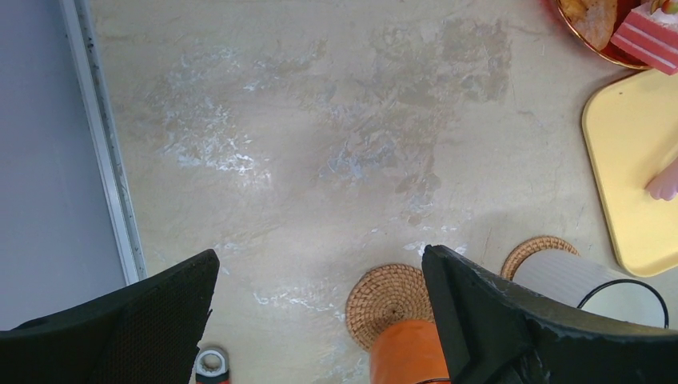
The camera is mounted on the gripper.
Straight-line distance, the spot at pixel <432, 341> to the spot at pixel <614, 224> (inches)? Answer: 9.7 inches
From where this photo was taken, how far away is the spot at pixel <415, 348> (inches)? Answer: 12.3 inches
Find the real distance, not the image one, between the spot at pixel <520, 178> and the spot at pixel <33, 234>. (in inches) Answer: 17.9 inches
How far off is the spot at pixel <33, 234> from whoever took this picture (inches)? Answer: 10.9 inches
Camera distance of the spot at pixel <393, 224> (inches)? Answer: 14.2 inches
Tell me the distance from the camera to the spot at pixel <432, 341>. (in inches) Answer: 12.6 inches
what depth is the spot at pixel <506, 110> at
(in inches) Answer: 13.9 inches
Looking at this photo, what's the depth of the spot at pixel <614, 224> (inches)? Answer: 14.9 inches
